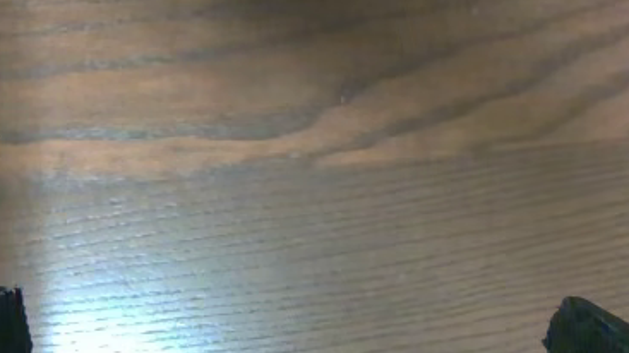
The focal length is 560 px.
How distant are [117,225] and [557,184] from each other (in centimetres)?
18.6

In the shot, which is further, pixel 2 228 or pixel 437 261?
pixel 437 261

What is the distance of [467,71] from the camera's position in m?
0.24

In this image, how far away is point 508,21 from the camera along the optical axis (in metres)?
0.24

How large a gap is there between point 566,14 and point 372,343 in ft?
0.54

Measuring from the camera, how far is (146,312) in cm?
22.4

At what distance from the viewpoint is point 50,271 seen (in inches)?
8.58

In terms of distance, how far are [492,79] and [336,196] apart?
8.3 cm

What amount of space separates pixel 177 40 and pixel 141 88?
0.02 metres

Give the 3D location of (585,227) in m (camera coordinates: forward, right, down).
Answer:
(0.250, 0.117, 0.021)

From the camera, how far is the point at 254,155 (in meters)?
0.23

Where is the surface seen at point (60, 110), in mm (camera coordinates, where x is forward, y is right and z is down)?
(214, -101, -26)

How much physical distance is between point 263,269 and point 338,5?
0.11m

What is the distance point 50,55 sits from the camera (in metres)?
0.21

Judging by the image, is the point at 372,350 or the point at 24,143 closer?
the point at 24,143

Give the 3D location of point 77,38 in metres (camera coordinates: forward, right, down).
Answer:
(0.214, -0.095, -0.055)

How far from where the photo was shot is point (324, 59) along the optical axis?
0.23 m

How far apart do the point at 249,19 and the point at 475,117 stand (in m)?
0.10

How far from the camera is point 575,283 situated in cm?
25.1

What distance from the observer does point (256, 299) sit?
0.757 ft
